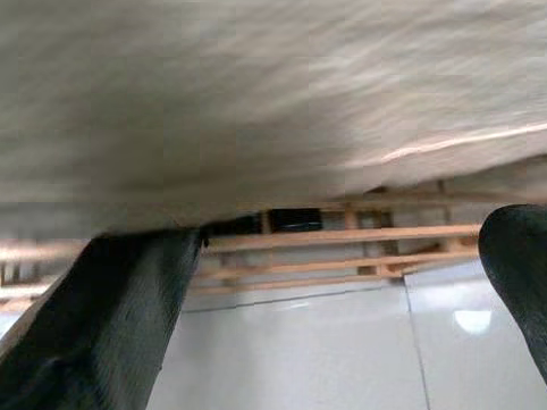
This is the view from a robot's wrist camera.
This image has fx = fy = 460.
Seen from the camera, point (535, 122) lies at a depth of 9 centimeters.
Seen from the camera, point (278, 408) lies at a depth of 66 centimeters.
Seen from the camera, point (537, 306) lies at a depth of 8 centimeters.
Seen from the camera, point (502, 215) lies at a depth of 9 centimeters.
Seen from the camera, point (94, 215) lies at a depth of 8 centimeters.
